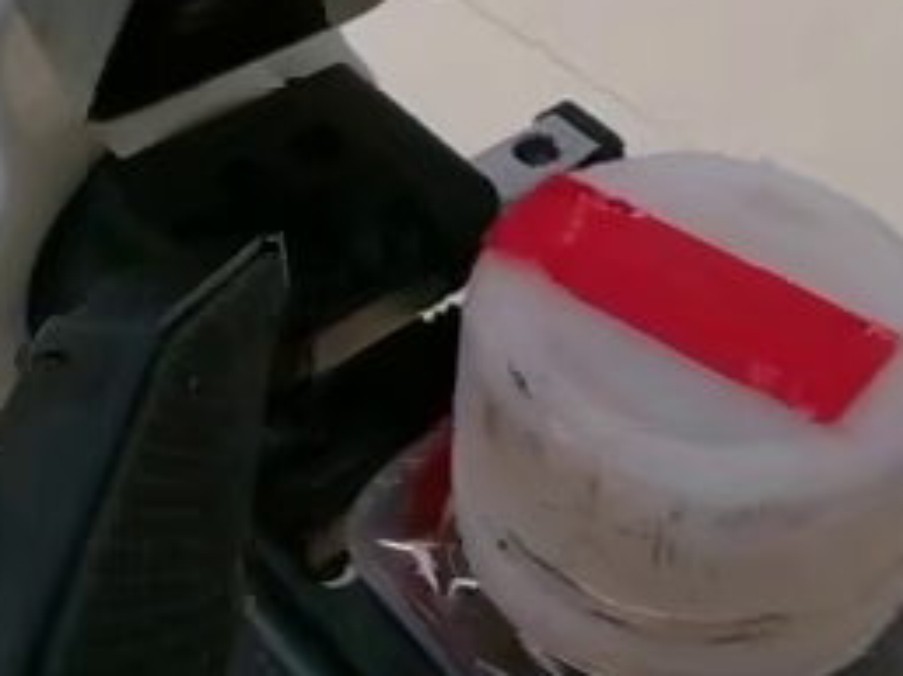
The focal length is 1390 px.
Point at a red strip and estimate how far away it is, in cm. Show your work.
Location: (726, 313)
Opposite edges: (513, 211), (869, 383)
Apparent span = sqrt((869 - 513)^2 + (383 - 211)^2) = 395 px
True span ≈ 3.1 cm
Distance = focal length * true span / apparent span = 1390 * 3.1 / 395 = 10.9 cm
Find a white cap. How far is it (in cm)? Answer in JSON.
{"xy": [694, 541], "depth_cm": 9.4}
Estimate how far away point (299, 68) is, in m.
0.17
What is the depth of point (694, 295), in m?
0.10
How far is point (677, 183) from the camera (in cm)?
11.5
